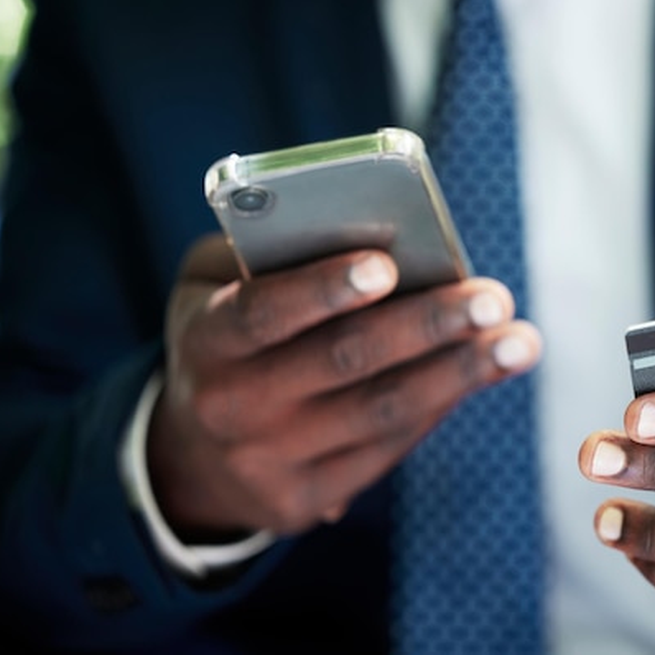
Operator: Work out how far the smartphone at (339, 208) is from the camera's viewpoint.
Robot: Along the camera's viewing axis, the smartphone at (339, 208) is 23.7 inches out.
